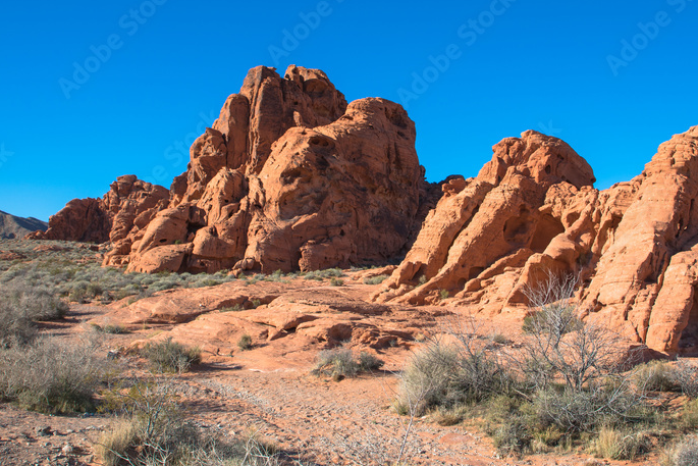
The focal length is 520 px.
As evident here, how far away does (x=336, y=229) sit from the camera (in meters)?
31.9

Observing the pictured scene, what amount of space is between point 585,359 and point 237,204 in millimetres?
27637

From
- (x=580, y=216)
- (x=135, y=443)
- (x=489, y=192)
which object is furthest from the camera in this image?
(x=489, y=192)

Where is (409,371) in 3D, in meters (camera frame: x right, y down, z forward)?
(1.11, 2.50, 9.45)

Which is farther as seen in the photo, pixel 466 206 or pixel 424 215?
pixel 424 215

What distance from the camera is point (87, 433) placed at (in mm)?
6727

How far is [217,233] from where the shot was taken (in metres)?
32.1

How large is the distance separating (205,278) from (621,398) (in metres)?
22.7

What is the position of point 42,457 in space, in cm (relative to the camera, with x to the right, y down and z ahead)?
(-311, 227, 563)

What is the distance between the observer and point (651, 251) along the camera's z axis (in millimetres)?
12201

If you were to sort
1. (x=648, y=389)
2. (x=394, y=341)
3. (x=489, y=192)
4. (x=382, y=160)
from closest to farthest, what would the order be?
(x=648, y=389) < (x=394, y=341) < (x=489, y=192) < (x=382, y=160)

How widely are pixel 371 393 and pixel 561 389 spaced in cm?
364

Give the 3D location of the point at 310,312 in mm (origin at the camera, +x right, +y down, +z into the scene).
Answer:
(-1117, 2339, 15610)

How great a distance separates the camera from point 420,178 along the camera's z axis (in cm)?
4175

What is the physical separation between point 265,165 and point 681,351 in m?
27.6

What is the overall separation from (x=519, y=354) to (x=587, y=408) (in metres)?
3.44

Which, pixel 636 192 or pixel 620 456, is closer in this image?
pixel 620 456

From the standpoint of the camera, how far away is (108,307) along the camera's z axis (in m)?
20.9

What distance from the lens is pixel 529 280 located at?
15.5 metres

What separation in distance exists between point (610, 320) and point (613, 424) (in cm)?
541

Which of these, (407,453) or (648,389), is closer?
(407,453)

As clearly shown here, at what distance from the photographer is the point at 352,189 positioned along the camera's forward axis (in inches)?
1312

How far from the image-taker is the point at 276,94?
38135 mm
